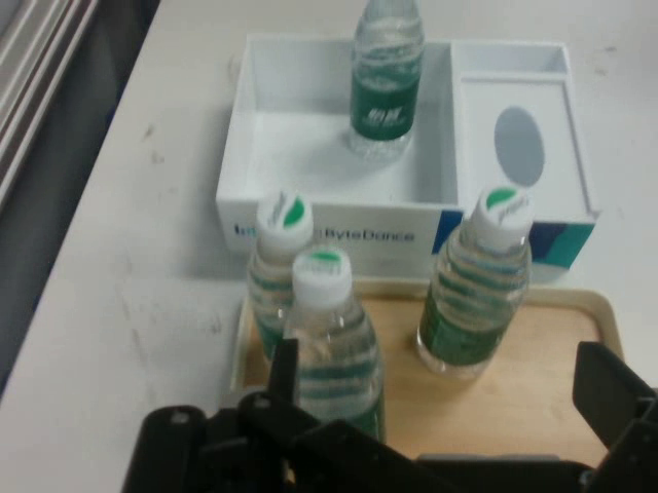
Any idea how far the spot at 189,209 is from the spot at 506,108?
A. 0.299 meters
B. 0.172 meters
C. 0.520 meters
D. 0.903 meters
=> A
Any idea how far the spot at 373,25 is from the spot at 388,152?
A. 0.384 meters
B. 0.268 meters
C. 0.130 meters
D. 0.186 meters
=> C
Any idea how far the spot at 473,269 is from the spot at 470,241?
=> 0.018 meters.
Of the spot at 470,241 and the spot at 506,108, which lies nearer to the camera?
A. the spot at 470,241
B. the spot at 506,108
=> A
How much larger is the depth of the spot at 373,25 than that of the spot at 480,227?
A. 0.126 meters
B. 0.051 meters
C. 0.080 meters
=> A
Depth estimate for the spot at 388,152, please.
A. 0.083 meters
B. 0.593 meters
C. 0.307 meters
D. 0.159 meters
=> B
